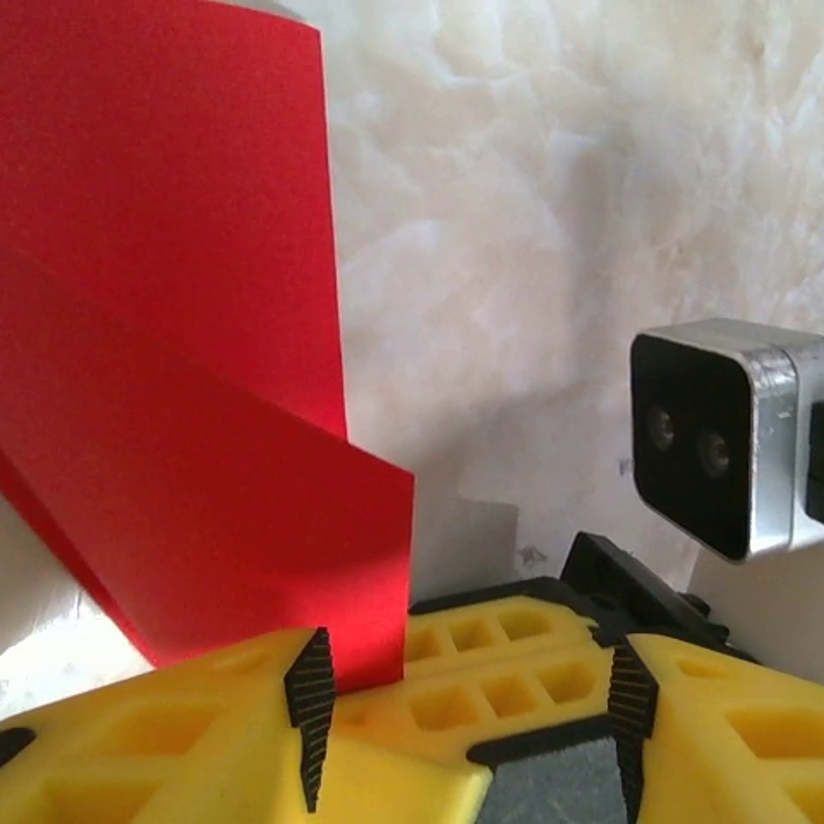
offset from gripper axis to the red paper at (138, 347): left: 0.045 meters, then up: 0.041 meters
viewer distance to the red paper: 0.089 meters
